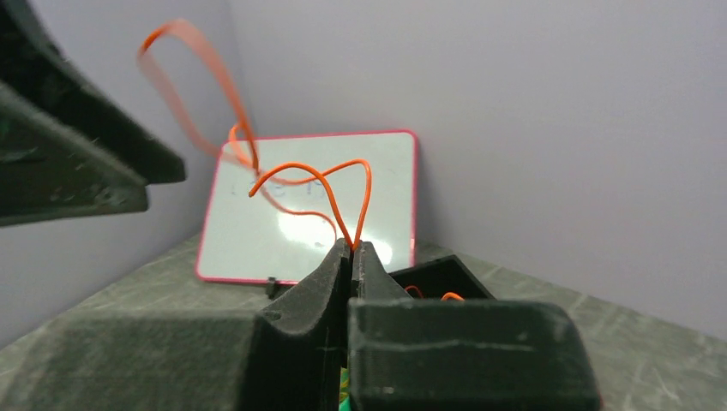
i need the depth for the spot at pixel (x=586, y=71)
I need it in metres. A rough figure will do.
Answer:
0.51 metres.
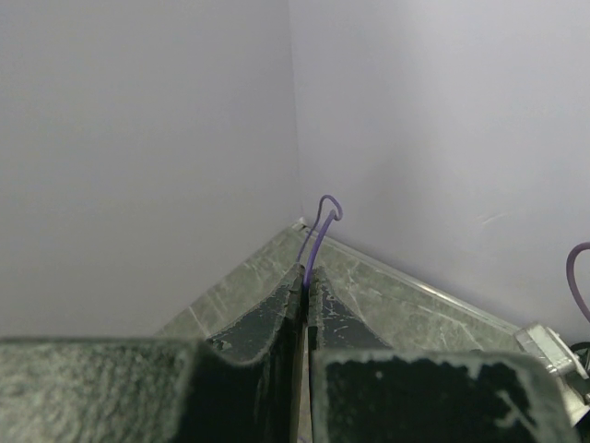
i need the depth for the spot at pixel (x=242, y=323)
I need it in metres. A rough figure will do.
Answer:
0.09 metres.
